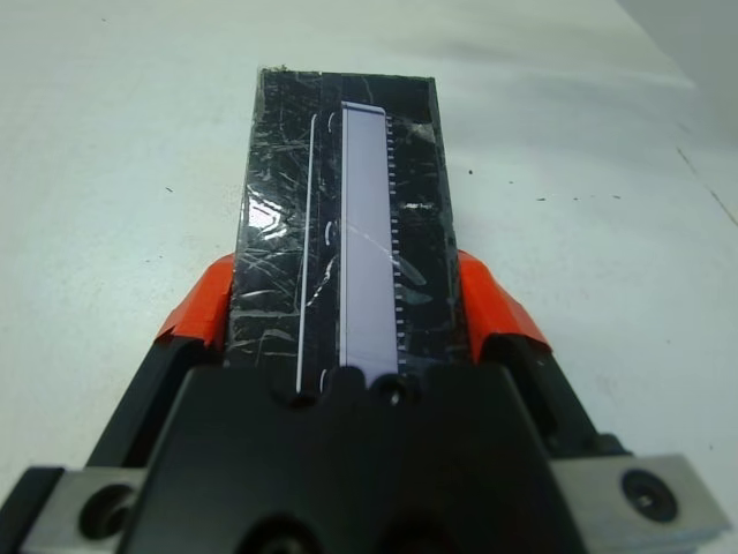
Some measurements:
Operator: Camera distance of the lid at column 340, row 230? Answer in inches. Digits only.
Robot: 4.1
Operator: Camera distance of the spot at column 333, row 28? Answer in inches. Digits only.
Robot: 8.2
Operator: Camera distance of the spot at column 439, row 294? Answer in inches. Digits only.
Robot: 3.9
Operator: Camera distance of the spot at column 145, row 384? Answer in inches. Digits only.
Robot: 2.8
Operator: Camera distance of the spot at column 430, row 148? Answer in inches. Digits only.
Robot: 4.6
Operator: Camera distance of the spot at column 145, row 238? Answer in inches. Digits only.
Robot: 4.7
